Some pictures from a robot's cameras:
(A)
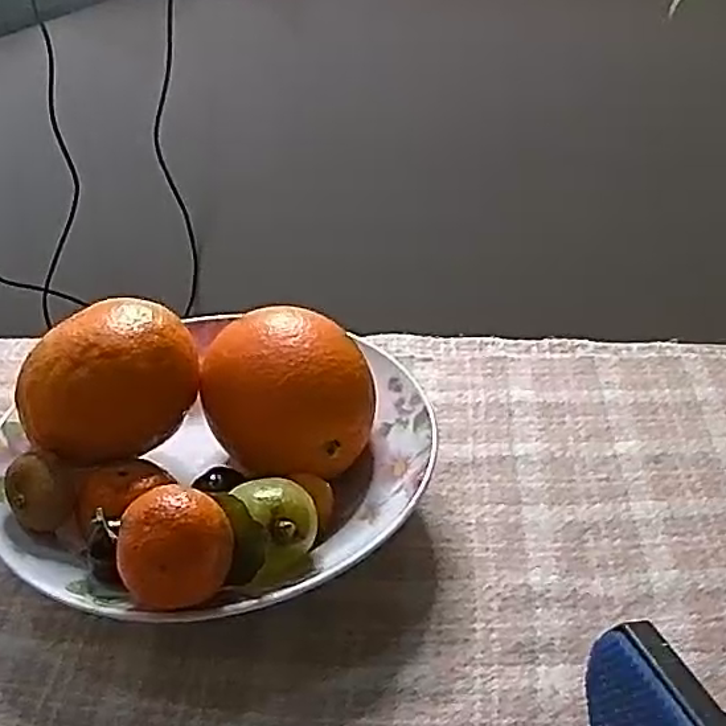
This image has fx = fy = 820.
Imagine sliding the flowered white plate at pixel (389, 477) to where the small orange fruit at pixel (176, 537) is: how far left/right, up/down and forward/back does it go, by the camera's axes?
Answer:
left 7 cm, down 1 cm, back 6 cm
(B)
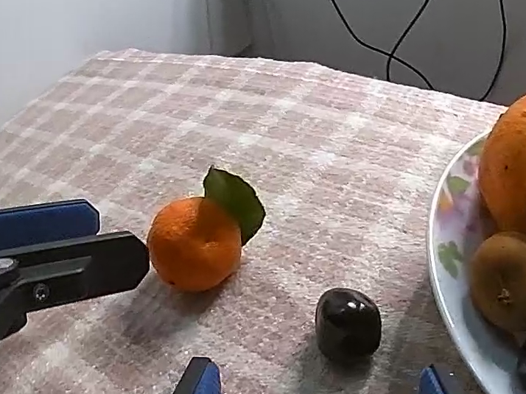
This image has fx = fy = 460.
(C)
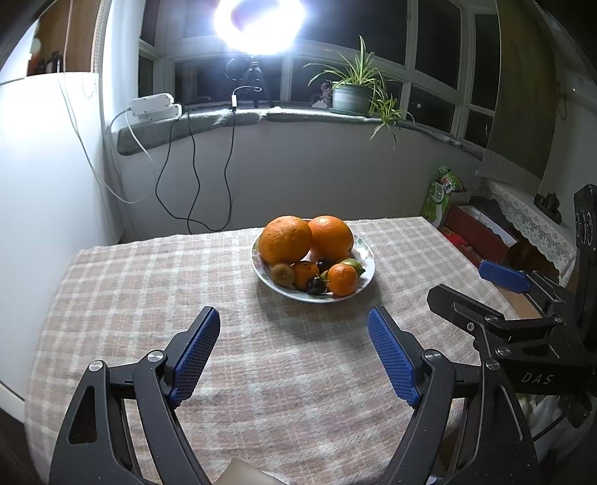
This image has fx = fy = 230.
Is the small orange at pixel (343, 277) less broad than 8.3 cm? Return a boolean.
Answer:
true
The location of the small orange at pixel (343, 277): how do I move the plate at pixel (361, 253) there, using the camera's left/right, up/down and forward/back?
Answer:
left 5 cm, down 2 cm, back 9 cm
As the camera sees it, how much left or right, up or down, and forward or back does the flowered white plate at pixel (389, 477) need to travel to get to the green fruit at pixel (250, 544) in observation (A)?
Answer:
left 5 cm, down 2 cm, back 4 cm
